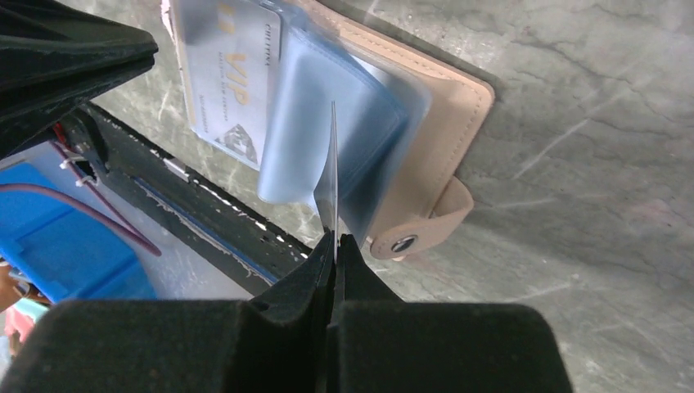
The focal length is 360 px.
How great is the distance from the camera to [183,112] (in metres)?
0.234

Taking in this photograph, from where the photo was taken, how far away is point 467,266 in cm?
16.7

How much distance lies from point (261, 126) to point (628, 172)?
150 mm

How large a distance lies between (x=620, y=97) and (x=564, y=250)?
6.1 centimetres

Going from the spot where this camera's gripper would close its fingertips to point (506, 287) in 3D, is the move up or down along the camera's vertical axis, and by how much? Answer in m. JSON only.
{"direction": "down", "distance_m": 0.023}

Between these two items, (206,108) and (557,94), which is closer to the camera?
(557,94)

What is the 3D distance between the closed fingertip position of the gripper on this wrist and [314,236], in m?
0.082

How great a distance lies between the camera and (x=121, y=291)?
1.812ft

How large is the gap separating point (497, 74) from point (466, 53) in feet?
0.039

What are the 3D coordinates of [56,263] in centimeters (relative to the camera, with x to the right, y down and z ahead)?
(-42.3, 9.7, 49.9)

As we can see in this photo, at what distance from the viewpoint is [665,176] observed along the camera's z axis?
10.2 centimetres

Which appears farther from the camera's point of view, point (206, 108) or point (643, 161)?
point (206, 108)

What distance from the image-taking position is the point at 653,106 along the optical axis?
94mm

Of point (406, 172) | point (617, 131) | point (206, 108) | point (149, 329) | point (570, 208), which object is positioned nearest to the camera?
point (149, 329)

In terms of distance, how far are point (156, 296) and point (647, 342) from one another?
0.702m

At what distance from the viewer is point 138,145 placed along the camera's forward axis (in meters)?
0.305

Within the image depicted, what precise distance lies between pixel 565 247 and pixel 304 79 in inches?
4.70

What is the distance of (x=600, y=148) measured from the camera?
0.351 ft

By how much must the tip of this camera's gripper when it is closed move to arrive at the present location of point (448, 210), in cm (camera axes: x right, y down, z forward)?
(4.7, -1.2, 0.3)

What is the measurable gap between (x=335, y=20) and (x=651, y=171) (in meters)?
0.112

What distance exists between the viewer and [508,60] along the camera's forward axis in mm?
108

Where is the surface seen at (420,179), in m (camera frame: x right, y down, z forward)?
(0.028, -0.006, 0.150)

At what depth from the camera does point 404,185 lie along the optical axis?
15.8 cm

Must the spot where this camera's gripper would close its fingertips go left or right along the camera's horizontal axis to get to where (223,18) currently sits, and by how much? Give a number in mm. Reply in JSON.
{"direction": "left", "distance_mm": 49}

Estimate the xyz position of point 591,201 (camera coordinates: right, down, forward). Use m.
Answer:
(0.079, 0.002, 0.117)

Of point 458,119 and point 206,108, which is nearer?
point 458,119

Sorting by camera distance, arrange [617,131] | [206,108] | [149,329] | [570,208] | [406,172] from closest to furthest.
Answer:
1. [149,329]
2. [617,131]
3. [570,208]
4. [406,172]
5. [206,108]
